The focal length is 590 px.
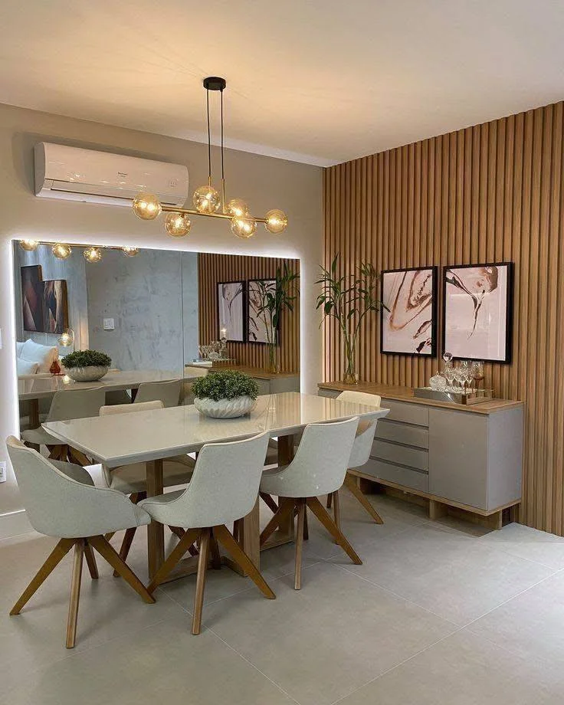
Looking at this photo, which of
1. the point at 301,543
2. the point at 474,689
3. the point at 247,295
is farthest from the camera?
the point at 247,295

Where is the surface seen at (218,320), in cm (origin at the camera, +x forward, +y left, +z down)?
(495, 53, -27)

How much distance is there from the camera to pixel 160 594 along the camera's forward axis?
308 cm

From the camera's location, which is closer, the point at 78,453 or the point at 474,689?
the point at 474,689

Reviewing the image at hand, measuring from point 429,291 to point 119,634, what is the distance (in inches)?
124

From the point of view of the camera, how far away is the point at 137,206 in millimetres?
3111

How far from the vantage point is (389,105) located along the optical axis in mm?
3789

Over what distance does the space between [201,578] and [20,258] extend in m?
2.37

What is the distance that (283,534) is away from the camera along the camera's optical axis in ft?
12.5

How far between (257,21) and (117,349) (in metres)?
2.48

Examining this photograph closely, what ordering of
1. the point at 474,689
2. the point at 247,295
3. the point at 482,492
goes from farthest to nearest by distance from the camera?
the point at 247,295 > the point at 482,492 > the point at 474,689

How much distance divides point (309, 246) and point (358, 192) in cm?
64

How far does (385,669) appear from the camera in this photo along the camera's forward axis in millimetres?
2455

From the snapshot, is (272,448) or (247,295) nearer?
(272,448)

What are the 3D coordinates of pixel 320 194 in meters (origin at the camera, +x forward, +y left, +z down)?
(5.46, -0.36, -1.46)

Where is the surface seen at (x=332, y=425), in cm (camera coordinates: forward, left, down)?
(307, -26, 38)

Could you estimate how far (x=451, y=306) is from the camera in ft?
14.3

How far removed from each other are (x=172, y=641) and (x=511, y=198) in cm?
337

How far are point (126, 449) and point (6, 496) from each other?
5.56ft

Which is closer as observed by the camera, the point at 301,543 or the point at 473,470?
the point at 301,543

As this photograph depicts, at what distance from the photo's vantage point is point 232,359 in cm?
505

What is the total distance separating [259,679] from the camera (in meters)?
2.40

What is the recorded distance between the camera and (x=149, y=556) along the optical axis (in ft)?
10.6
